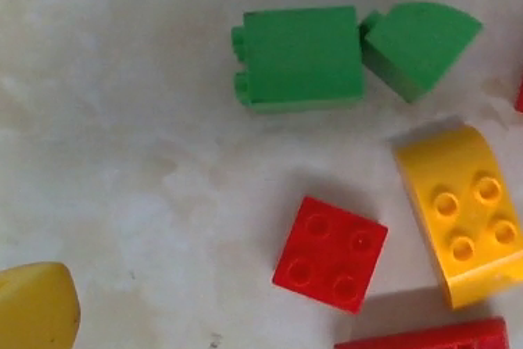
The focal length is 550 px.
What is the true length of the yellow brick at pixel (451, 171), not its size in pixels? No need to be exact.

Approx. 6 centimetres.

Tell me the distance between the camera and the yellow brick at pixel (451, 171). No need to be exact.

Approx. 19 centimetres.

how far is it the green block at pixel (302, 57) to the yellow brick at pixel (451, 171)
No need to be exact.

Approx. 7 centimetres.

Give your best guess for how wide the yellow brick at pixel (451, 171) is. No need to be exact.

Approx. 3 centimetres.

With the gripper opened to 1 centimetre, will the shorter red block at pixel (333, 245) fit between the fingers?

No.

